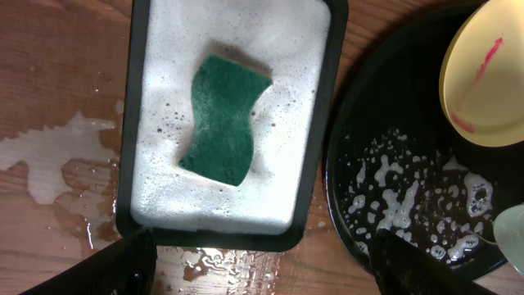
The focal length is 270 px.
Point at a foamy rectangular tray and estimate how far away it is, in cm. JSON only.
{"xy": [212, 238], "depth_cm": 28.9}
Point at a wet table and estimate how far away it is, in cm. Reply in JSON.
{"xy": [49, 82], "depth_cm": 25.0}
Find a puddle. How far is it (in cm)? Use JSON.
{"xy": [49, 160], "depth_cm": 26.2}
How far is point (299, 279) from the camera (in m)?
0.34
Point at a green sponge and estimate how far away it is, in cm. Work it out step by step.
Position in the image: (225, 121)
Edges: (208, 177), (236, 63)
Size in pixels = √((236 - 208)² + (177 - 63)²) = 117 px
True size ≈ 11.6 cm
Depth = focal length · true size / size in pixels = 270 · 11.6 / 117 = 26.8 cm
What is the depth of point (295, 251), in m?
0.34
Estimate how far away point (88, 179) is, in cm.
27.2
